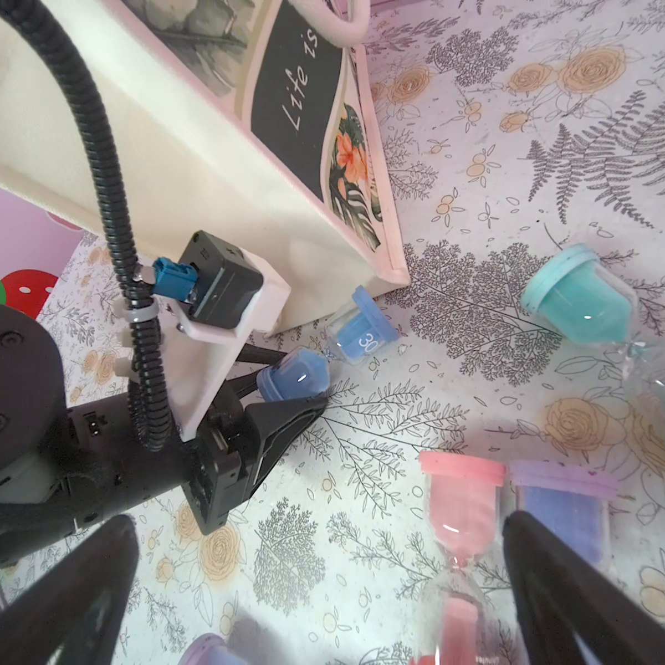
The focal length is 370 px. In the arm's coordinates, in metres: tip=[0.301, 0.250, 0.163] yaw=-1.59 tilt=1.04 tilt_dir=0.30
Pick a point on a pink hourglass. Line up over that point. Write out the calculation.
Pink hourglass: at (461, 506)
Spot straight below the gripper: (434, 541)
Gap right in the image ~ 0.018 m
Gap up in the image ~ 0.014 m
Image right, in the arm's axes = (cos(yaw), sin(yaw)) = (cos(-1.59), sin(-1.59)) = (-0.019, -1.000)
Image up, in the arm's axes = (-sin(yaw), cos(yaw)) = (1.000, -0.019)
Move = gap right * image right + gap up * image up = 0.018 * (-0.019, -1.000) + 0.014 * (1.000, -0.019) = (0.014, -0.018) m
New position = tip + move = (0.301, 0.250) + (0.014, -0.018) = (0.315, 0.232) m
Distance to move = sqrt(0.014**2 + (-0.018)**2) = 0.023 m
Lined up before the move (within 0.02 m)? 0.023 >= 0.02, so no
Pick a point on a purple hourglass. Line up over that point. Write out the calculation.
Purple hourglass: at (562, 506)
Spot straight below the gripper: (434, 541)
Gap right in the image ~ 0.061 m
Gap up in the image ~ 0.012 m
Image right, in the arm's axes = (cos(yaw), sin(yaw)) = (cos(-1.59), sin(-1.59)) = (-0.019, -1.000)
Image up, in the arm's axes = (-sin(yaw), cos(yaw)) = (1.000, -0.019)
Move = gap right * image right + gap up * image up = 0.061 * (-0.019, -1.000) + 0.012 * (1.000, -0.019) = (0.011, -0.061) m
New position = tip + move = (0.301, 0.250) + (0.011, -0.061) = (0.312, 0.189) m
Distance to move = sqrt(0.011**2 + (-0.061)**2) = 0.062 m
Lined up before the move (within 0.02 m)? 0.062 >= 0.02, so no
